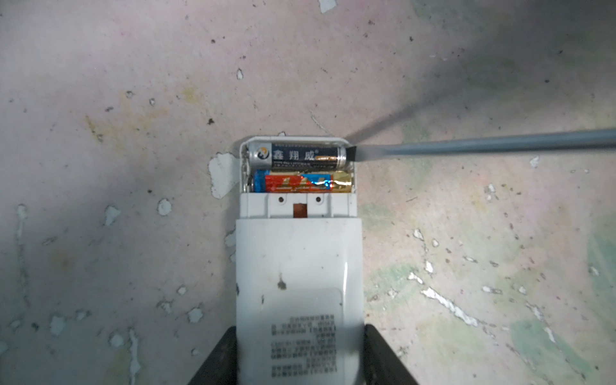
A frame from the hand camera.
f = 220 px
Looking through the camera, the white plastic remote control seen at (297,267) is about 0.087 metres away.
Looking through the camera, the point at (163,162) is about 0.101 metres away.
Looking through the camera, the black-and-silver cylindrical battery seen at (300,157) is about 0.097 metres away.
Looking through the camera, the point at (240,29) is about 0.109 metres away.
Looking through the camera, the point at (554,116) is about 0.120 metres away.
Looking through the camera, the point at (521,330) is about 0.110 metres away.
